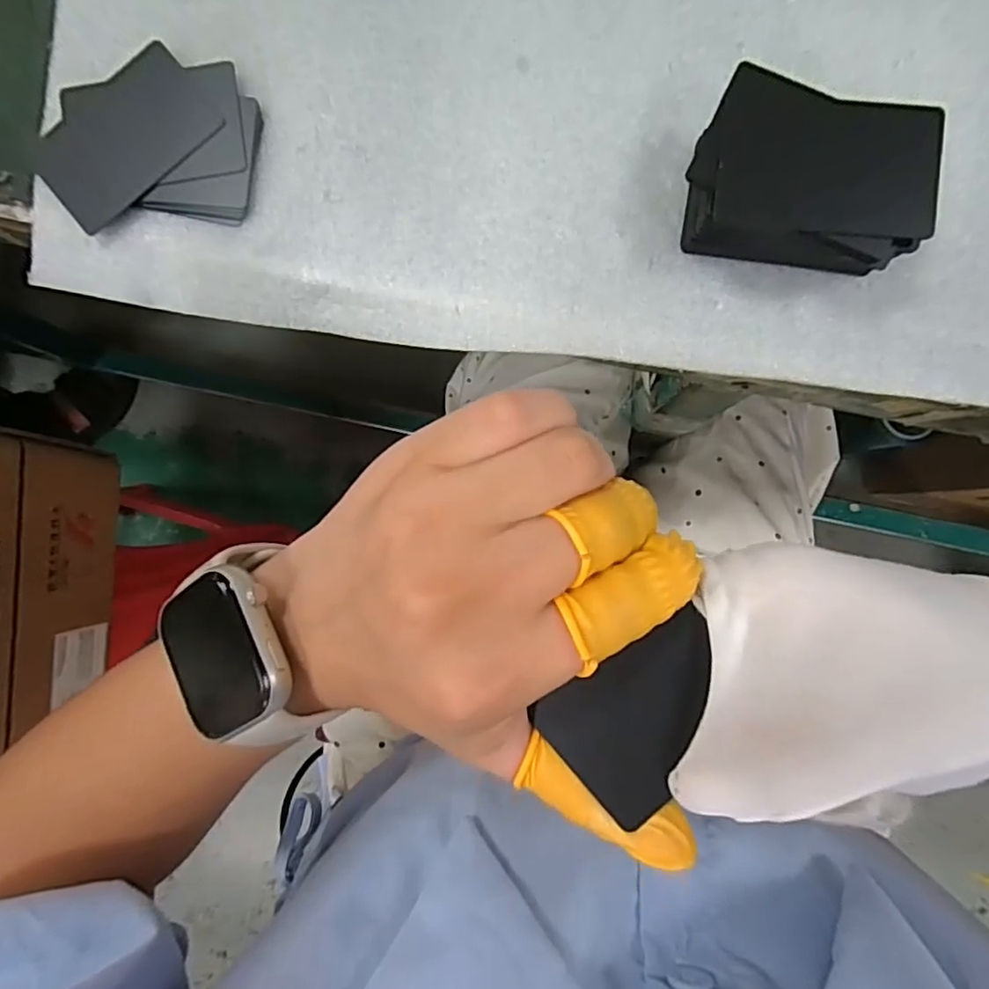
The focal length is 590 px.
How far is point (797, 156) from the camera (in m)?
0.235
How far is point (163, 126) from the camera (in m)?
0.277
